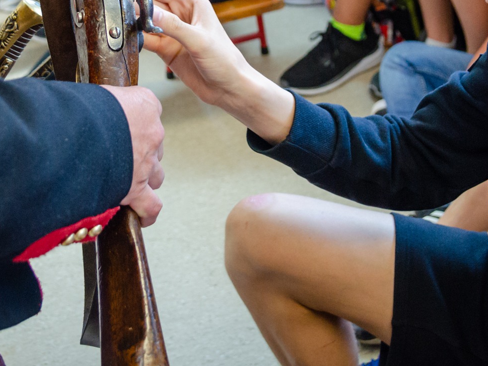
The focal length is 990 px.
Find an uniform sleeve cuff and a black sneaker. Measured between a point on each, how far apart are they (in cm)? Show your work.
Uniform sleeve cuff: pixel (68, 235), depth: about 91.8 cm
Black sneaker: pixel (332, 62), depth: about 196.8 cm
Offset across the image: about 40.1 cm
Depth offset = 196.8 - 91.8 = 105.0 cm
Total distance = sqrt(offset across the image^2 + depth offset^2) = sqrt(40.1^2 + 105.0^2) = 112.4 cm
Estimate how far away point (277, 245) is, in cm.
118.5
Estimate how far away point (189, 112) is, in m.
1.93
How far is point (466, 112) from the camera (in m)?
1.18
